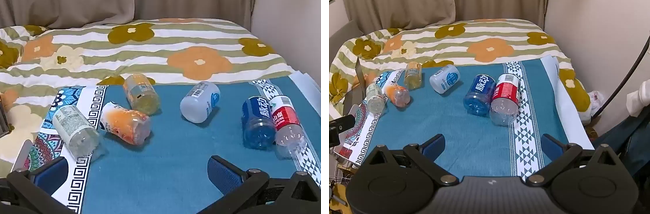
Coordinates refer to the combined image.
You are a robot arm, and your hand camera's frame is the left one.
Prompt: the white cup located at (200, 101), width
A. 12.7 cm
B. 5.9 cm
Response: B.

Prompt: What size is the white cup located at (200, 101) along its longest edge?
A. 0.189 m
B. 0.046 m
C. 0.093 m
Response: C.

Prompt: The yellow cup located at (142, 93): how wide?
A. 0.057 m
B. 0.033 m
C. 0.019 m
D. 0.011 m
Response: A.

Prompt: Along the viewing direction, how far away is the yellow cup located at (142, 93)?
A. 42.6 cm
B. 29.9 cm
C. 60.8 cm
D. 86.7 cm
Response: A.

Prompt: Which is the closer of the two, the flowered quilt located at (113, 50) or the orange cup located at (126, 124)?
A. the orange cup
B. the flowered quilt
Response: A.

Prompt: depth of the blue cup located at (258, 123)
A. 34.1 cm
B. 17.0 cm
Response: A.

